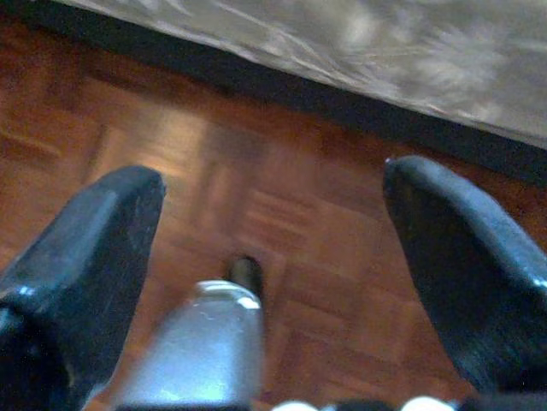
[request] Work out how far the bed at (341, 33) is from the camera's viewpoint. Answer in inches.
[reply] 14.1 in
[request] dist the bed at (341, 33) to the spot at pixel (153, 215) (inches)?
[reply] 13.3 in
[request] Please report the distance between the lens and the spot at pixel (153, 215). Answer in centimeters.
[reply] 9.2 cm
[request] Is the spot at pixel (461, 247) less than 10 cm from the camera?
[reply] Yep
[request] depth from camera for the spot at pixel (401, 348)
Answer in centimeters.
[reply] 67.2 cm
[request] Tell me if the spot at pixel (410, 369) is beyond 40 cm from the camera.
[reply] Yep
